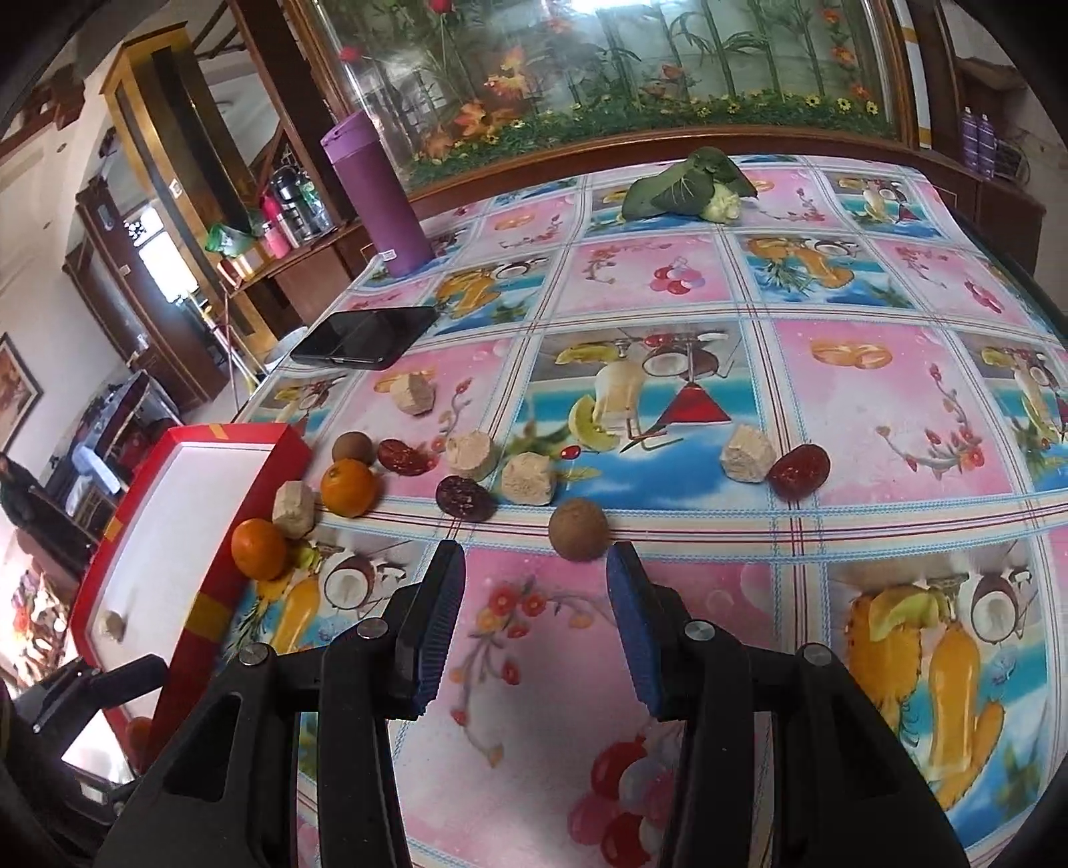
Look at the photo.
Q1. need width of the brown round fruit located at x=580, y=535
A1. Approx. 22 mm.

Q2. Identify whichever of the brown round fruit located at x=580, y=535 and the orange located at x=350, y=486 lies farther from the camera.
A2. The orange.

